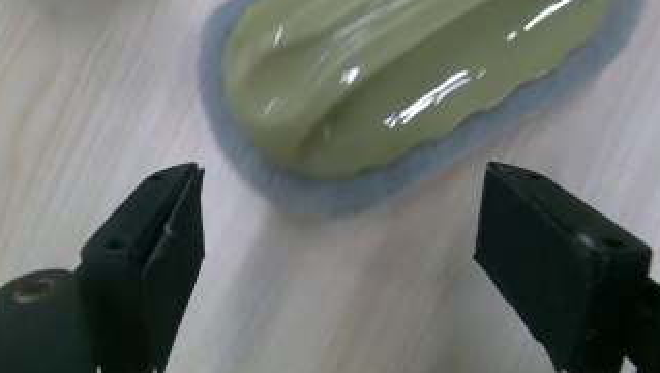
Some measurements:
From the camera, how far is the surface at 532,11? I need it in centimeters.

12.7 centimeters, roughly.

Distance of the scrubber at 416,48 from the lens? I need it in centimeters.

Roughly 12.1 centimeters from the viewpoint.

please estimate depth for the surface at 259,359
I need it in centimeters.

I'd say 15.8 centimeters.

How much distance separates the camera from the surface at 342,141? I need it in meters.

Estimated at 0.128 meters.

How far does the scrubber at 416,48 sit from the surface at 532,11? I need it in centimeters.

Estimated: 3.6 centimeters.

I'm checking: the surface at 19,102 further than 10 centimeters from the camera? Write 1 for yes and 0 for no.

1

